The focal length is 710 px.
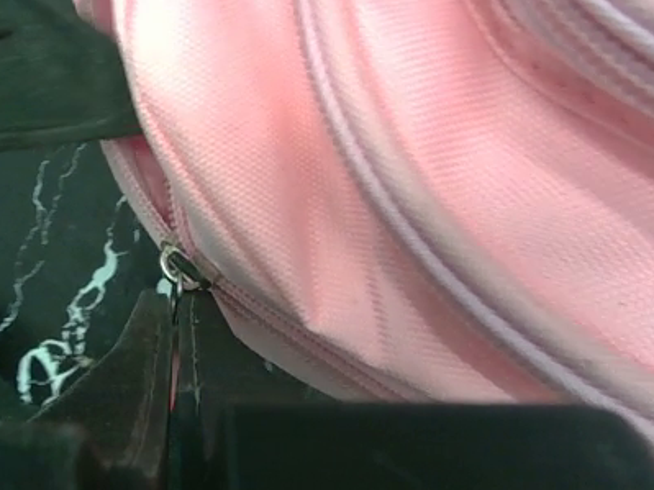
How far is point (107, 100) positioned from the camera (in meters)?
0.137

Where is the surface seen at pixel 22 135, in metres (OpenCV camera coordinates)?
(-0.060, -0.022, 0.132)

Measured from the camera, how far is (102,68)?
0.136 m

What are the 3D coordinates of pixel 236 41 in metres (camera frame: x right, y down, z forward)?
(-0.014, -0.031, 0.107)

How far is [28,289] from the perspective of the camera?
0.337 metres

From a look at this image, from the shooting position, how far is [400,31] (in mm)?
97

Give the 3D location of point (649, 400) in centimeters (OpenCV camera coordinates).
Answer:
(3.6, 1.8, 9.1)

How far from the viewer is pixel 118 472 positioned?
0.043 m

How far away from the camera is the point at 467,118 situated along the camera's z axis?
95mm

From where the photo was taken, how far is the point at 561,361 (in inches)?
3.68

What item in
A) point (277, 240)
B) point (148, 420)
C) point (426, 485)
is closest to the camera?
point (426, 485)

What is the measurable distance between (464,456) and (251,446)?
1.3cm

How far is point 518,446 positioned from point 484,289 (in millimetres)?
58

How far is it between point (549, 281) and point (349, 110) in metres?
0.033

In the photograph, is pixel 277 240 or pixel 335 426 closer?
pixel 335 426

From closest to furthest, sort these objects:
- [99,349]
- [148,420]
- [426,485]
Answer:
[426,485], [148,420], [99,349]

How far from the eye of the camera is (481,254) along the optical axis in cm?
9.3

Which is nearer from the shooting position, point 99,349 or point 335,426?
point 335,426

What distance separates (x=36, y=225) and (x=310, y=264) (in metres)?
0.272

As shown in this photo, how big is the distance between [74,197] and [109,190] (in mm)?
20

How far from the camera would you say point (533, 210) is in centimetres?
9.5
